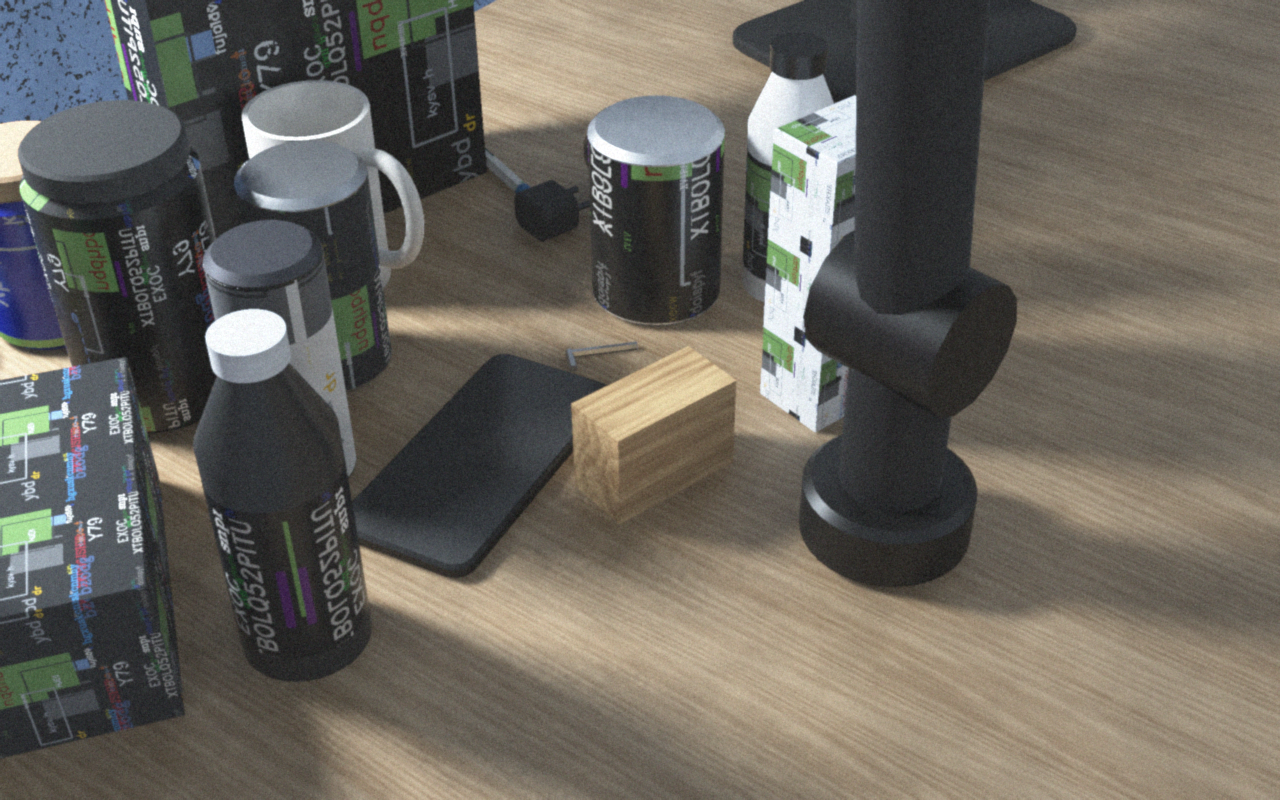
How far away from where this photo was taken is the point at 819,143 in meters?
0.72

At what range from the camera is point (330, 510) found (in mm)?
628

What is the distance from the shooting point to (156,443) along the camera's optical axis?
799 millimetres

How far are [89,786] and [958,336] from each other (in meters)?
0.40

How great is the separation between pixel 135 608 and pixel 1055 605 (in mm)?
399

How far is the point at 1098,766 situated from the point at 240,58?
22.52 inches

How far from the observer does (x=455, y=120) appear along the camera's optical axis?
97.3cm

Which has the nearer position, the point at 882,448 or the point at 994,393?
the point at 882,448

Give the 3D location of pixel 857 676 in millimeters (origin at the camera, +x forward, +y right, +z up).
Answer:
(673, 94, -120)

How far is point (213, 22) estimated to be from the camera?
32.77 inches

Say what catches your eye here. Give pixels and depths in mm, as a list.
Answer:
- jar (126,247): 731 mm
- hex key (596,351): 854 mm

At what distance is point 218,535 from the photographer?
0.63 meters

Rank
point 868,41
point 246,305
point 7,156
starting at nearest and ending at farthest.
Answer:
1. point 868,41
2. point 246,305
3. point 7,156

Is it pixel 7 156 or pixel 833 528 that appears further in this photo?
pixel 7 156

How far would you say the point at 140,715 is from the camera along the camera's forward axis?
65.0 centimetres

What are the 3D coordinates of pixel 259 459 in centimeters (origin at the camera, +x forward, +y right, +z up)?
(59.9, -14.7, -2.3)

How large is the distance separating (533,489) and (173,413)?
0.19m

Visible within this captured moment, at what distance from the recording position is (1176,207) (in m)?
0.97
